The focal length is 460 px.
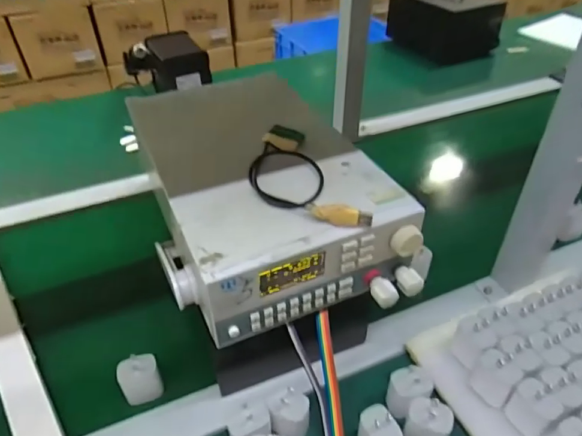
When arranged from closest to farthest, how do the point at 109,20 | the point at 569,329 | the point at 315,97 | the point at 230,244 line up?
the point at 230,244, the point at 569,329, the point at 315,97, the point at 109,20

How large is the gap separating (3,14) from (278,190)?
6.195ft

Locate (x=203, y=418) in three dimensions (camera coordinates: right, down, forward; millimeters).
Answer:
(-93, 213, 483)

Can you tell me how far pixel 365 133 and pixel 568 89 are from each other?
1.656ft

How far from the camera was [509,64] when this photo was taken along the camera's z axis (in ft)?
3.862

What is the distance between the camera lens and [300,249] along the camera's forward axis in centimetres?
38.9

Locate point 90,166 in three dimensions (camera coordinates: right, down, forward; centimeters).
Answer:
(-56.8, -14.7, 128.8)

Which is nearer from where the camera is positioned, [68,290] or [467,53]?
[68,290]

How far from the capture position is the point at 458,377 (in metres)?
0.511

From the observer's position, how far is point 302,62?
56.91 inches

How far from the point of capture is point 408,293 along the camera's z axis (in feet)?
1.444

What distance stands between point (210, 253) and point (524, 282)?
41.1 centimetres

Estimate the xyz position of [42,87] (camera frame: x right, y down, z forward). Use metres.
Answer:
(-1.093, -0.573, 2.001)

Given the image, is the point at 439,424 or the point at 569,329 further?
the point at 569,329

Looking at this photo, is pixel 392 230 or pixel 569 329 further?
pixel 569 329

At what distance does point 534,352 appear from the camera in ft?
1.532

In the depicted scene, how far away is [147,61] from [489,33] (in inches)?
34.17

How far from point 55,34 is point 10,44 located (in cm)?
17.5

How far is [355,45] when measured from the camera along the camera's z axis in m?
0.795

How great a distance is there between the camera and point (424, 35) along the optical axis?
1.246 meters

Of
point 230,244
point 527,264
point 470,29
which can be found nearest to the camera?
point 230,244

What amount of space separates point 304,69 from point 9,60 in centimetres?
128.5

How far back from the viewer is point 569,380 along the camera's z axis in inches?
17.36
